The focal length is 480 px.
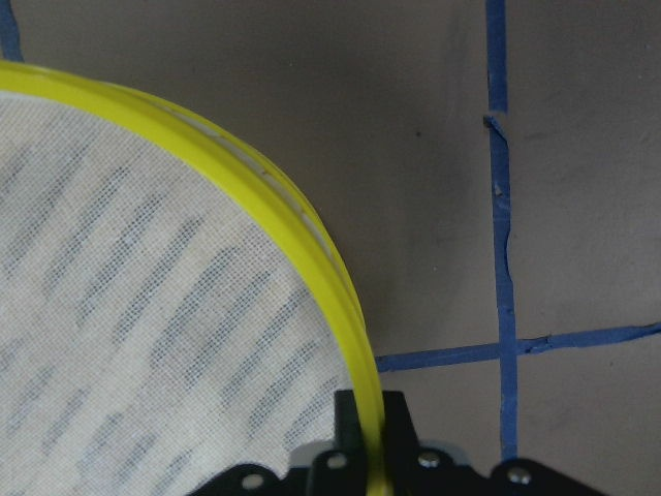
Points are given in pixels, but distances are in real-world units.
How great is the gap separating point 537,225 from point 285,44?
0.542 feet

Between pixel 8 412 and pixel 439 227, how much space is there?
208 millimetres

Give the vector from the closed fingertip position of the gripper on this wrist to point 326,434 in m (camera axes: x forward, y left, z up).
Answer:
(0.007, 0.014, -0.007)

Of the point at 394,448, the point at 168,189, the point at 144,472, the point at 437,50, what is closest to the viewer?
the point at 394,448

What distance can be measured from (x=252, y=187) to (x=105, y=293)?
2.88 inches

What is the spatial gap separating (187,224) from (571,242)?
0.700ft

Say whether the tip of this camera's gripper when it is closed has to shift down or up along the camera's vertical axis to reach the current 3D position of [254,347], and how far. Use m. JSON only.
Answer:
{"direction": "up", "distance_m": 0.024}

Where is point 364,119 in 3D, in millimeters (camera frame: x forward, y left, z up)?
(249, -16, 67)

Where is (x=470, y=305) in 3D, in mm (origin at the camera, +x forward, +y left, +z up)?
(272, -78, -32)

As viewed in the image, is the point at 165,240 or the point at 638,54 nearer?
the point at 165,240

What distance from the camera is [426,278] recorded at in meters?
0.27

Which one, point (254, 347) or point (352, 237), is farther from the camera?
point (352, 237)

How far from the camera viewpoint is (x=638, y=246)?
0.27m

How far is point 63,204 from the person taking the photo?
151 millimetres

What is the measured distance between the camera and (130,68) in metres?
0.24

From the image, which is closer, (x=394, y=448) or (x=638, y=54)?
(x=394, y=448)

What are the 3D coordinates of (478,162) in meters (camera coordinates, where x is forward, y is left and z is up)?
(0.257, -0.078, 0.046)

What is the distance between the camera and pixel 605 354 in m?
0.28

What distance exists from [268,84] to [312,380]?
0.15m

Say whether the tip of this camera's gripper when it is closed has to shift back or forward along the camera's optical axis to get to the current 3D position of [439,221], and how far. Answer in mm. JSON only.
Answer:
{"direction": "forward", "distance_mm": 102}

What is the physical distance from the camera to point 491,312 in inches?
10.77

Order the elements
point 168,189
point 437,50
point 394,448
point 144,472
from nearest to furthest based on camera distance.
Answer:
point 394,448 → point 168,189 → point 144,472 → point 437,50

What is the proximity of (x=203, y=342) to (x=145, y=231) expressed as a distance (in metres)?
0.04

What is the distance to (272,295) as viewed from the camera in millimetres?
158

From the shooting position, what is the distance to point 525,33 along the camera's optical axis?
0.24 meters

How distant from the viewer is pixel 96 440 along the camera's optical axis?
0.565 ft

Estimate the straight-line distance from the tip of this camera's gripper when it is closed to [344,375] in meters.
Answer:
0.02
